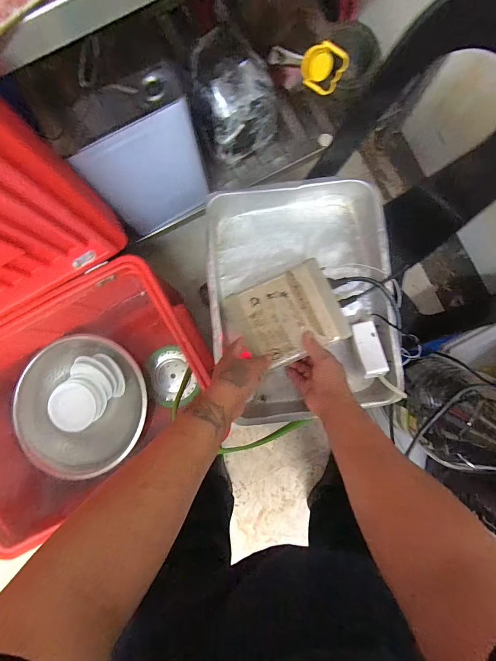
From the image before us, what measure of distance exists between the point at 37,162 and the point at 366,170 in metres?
0.977

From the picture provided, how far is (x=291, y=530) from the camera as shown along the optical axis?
0.997 meters

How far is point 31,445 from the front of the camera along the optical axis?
2.665 feet

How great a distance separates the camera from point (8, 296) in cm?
63.6

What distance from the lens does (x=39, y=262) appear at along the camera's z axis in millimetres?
598

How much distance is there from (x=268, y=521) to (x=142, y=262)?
0.883 metres

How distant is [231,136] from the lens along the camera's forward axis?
74.4 centimetres

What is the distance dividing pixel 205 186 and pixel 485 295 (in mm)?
888

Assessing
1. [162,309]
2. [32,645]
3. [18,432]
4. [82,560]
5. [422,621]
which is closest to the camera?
[32,645]

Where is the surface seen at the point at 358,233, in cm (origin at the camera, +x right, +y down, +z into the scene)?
(21.4, -18.9, 60.4)

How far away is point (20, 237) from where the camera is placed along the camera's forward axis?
52.1 centimetres

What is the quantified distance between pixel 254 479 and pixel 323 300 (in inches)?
29.28

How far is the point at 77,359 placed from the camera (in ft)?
2.894

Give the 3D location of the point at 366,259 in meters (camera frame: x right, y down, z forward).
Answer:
(0.231, -0.138, 0.602)

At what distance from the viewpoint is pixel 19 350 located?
80.2cm

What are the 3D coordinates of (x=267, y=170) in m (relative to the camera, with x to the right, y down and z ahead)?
(0.056, -0.463, 0.899)

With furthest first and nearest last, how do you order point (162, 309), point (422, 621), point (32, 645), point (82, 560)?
point (162, 309) > point (422, 621) > point (82, 560) > point (32, 645)

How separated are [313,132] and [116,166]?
0.567 meters

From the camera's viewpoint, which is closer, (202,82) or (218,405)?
(218,405)

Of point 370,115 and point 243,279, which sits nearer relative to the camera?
point 243,279

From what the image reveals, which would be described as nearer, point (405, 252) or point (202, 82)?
point (405, 252)

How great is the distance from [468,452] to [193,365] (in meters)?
0.500

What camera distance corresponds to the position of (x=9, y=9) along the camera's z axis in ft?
0.962
